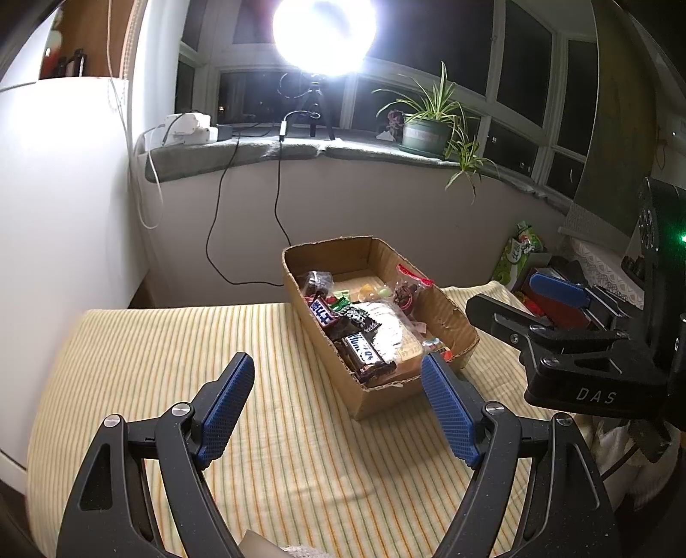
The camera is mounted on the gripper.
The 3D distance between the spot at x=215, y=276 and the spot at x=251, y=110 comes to 37.1 in.
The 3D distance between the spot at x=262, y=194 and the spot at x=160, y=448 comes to 22.9 in.
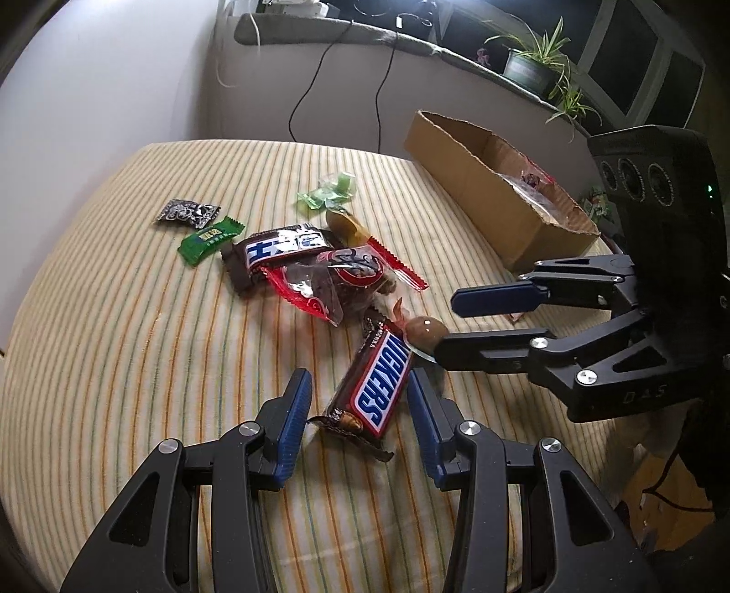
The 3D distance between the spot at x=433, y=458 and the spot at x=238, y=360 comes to 4.0 in.
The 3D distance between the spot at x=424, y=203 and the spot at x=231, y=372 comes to 9.3 in.
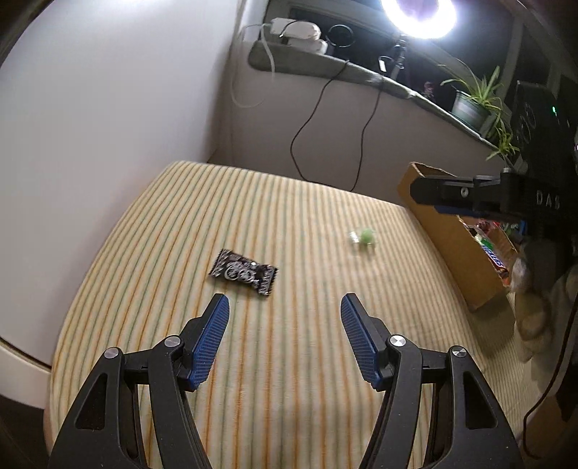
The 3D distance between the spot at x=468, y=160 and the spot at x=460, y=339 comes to 26.3 in.
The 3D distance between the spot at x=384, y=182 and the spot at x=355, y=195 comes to 15.6 in.
